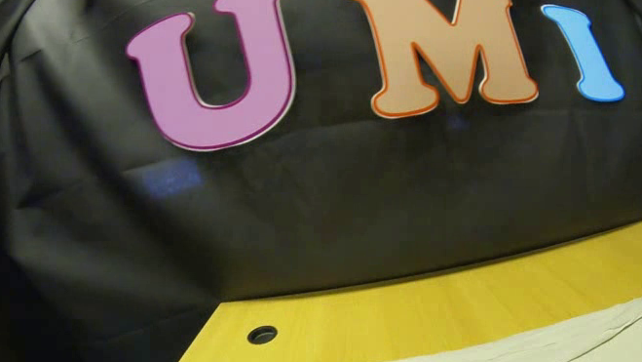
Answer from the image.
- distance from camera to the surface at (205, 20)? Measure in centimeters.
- 43 centimeters.
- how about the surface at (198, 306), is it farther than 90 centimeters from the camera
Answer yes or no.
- No.
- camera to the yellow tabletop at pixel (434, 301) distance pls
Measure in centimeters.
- 43 centimeters.
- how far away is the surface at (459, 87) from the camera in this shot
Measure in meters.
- 0.47 meters.
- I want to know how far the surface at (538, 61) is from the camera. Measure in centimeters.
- 46 centimeters.
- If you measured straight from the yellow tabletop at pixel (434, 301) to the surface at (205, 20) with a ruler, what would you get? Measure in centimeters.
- 64 centimeters.
